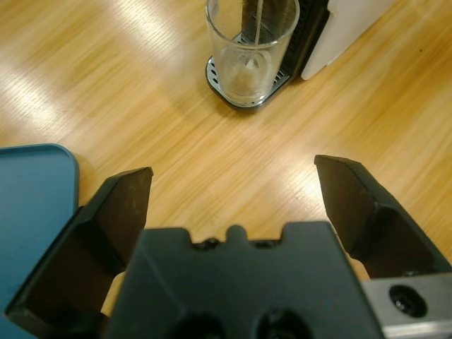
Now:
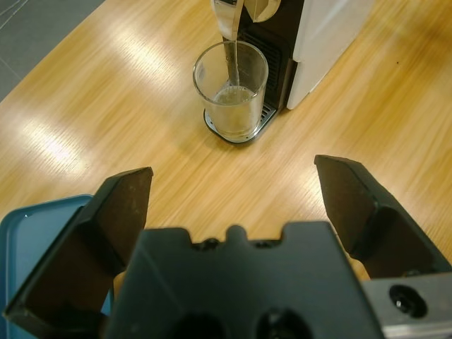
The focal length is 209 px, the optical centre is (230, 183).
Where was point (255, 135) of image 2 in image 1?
[261, 103]
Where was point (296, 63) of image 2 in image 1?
[328, 16]
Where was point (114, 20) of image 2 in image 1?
out of view
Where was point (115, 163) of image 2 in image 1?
[93, 112]
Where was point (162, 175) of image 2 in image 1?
[149, 133]
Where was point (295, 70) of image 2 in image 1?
[323, 27]
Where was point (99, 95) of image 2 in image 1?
[83, 30]
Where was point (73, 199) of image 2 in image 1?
[38, 148]
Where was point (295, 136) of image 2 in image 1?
[305, 111]
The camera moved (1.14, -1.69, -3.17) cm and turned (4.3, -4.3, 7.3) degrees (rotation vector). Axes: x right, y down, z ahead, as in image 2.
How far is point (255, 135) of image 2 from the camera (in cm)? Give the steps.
In image 1: (261, 103)
Lens distortion: small
With the camera's turn undone = (261, 103) rotated by (-4.3, 4.3, -7.3) degrees = (267, 115)
Shift in y = 115 − 135 = -20 px
Pixels from centre = 115 − 183 = -68 px
Depth = (focal length × move down − pixels from centre × move ahead) ÷ shift = (209 × (-1.69) − (-68) × (-3.17)) ÷ (-20) = (-353.21 − 215.56) ÷ (-20) = -568.77 ÷ (-20) = 28.4 cm
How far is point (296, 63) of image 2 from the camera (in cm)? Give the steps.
In image 1: (328, 16)
Lens distortion: small
With the camera's turn undone = (328, 16) rotated by (-4.3, 4.3, -7.3) degrees = (321, 24)
Shift in y = 24 − 63 = -39 px
Pixels from centre = 24 − 183 = -159 px
Depth = (focal length × move down − pixels from centre × move ahead) ÷ shift = (209 × (-1.69) − (-159) × (-3.17)) ÷ (-39) = (-353.21 − 504.03) ÷ (-39) = -857.24 ÷ (-39) = 22.0 cm
